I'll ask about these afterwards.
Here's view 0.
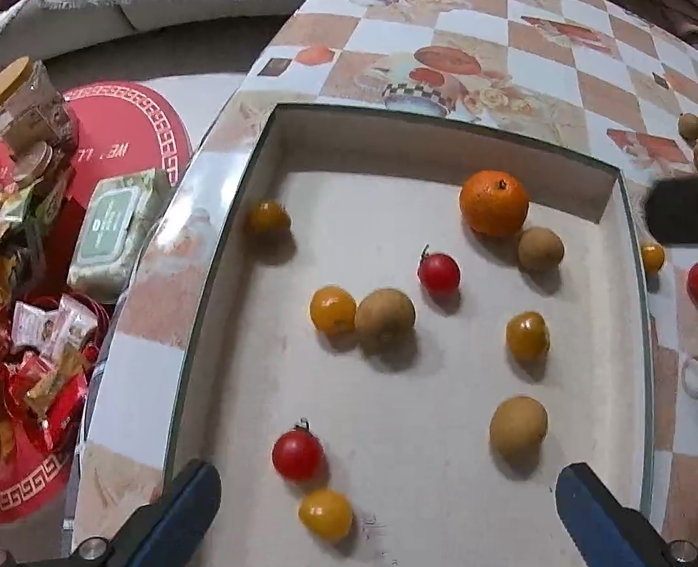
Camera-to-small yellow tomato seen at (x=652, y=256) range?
~19.2 centimeters
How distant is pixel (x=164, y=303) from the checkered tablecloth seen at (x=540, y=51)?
~36.1 centimeters
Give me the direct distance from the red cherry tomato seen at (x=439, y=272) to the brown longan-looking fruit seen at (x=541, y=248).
~5.6 centimeters
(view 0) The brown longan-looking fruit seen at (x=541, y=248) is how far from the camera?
~18.7 centimeters
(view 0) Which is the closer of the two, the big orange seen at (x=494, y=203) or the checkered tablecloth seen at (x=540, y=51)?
The big orange
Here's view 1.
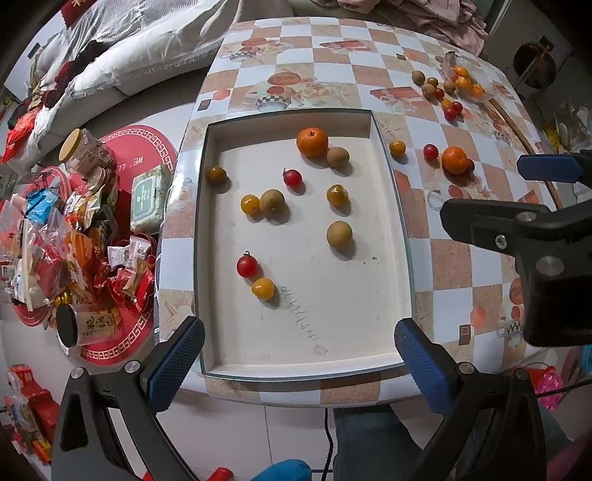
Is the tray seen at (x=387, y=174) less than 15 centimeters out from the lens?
No
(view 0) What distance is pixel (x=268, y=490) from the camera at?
~16.0 centimeters
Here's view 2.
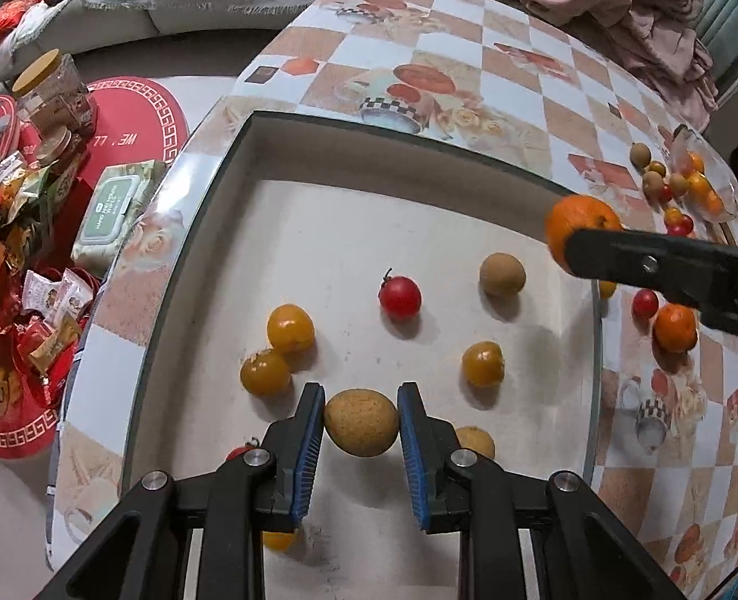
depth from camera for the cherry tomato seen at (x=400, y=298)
~15.6 centimeters
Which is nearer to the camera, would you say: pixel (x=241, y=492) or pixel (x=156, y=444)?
Pixel (x=241, y=492)
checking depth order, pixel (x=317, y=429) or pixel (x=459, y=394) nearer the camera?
Pixel (x=317, y=429)
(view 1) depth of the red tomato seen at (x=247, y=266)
~21.6 centimeters
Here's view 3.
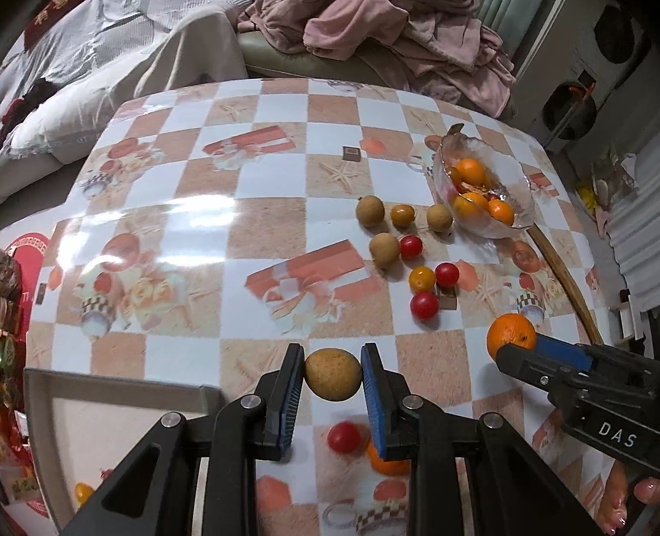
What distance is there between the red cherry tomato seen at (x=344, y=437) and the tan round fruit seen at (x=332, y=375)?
~7.7 centimeters
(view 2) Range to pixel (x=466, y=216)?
~19.5 centimeters
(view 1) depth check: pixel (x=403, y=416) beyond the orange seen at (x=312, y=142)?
Yes
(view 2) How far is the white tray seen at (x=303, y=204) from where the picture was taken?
~18.4 centimeters
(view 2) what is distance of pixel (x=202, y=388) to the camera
~14.6 centimeters
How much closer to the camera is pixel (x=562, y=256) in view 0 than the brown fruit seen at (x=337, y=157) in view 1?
4.5 centimeters
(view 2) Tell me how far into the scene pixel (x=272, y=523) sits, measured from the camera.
~6.2 centimeters
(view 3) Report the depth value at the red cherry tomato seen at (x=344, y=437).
~14.4 centimeters
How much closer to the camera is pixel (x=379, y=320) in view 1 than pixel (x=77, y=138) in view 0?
31.1 centimeters
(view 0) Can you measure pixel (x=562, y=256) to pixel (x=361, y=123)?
~13.1 centimeters
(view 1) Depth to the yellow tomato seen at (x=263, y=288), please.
~21.1 centimeters
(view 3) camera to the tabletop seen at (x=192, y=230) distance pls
~21.1 centimeters
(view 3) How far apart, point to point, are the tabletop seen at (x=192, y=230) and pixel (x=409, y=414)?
~21.7 centimeters
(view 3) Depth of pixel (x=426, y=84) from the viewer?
~59.0 centimeters
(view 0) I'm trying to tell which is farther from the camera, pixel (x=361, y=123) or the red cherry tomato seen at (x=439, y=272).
Pixel (x=361, y=123)
